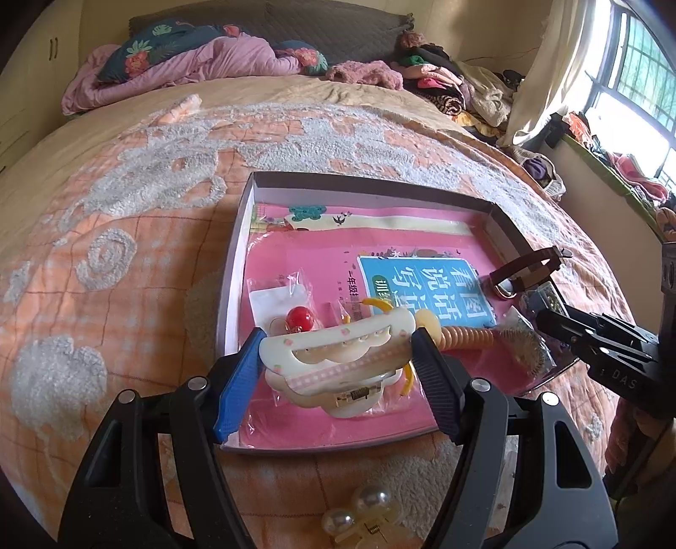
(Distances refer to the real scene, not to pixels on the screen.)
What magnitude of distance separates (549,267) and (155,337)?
1.166 ft

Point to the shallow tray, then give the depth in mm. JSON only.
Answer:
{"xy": [235, 236], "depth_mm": 175}

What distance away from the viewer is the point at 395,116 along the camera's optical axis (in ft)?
1.947

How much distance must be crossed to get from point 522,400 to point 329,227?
21.1 cm

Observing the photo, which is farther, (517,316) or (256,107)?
(256,107)

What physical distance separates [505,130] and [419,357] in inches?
72.58

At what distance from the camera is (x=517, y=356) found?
0.174 metres

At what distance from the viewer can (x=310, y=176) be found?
0.242 m

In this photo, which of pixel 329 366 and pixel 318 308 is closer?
pixel 329 366

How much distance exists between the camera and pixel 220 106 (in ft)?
1.736

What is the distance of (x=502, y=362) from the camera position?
176mm

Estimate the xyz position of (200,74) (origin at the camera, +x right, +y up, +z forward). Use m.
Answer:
(-0.664, 0.944, 0.859)

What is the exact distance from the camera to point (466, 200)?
286mm

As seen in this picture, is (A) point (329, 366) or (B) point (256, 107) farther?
(B) point (256, 107)

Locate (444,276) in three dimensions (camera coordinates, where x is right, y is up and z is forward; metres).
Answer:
(0.098, -0.007, 0.225)

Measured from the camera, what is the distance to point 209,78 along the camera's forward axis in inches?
35.11

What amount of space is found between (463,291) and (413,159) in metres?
0.291

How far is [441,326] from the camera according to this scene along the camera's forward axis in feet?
0.571
